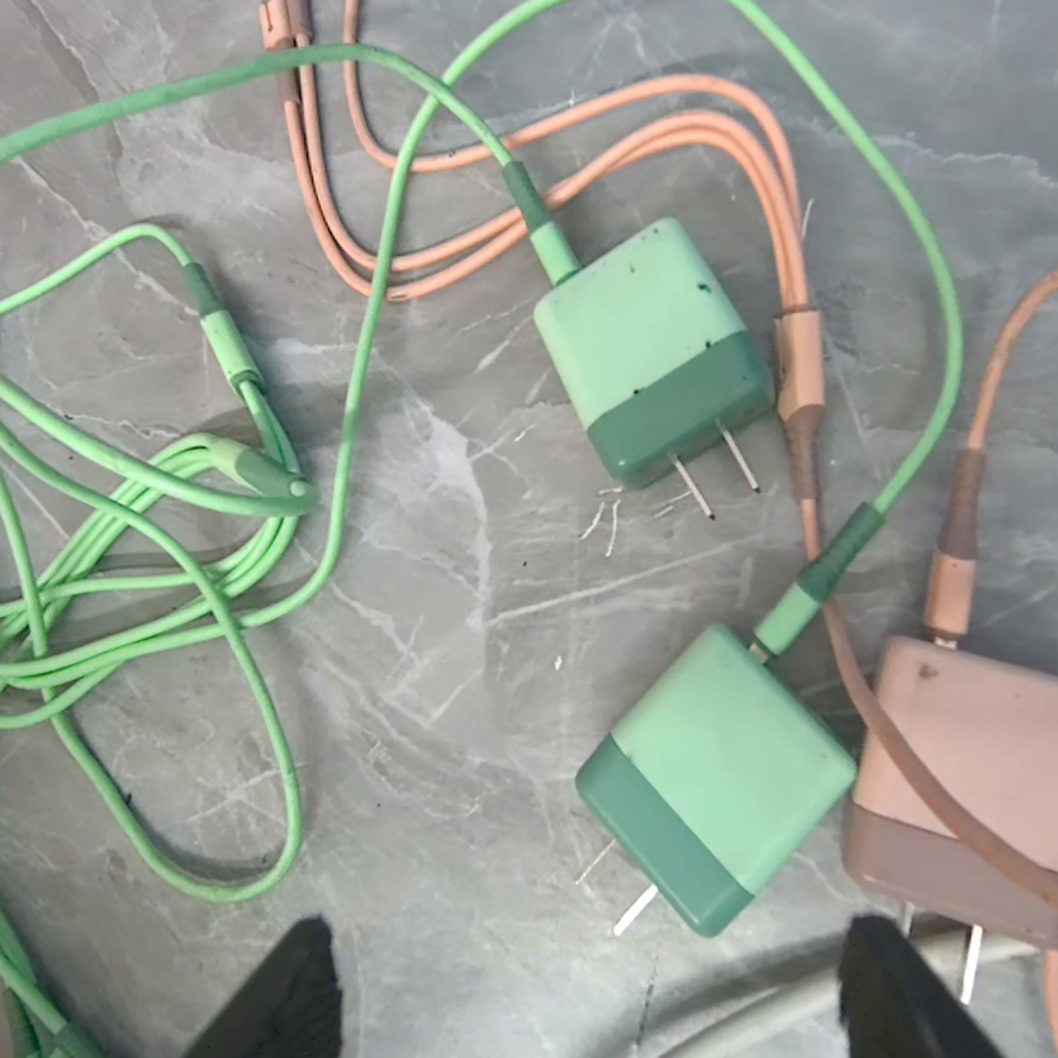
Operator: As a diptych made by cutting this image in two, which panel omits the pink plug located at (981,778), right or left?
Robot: left
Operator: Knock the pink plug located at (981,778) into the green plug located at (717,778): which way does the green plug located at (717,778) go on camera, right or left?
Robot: left
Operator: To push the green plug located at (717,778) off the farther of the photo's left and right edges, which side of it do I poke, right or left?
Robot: right
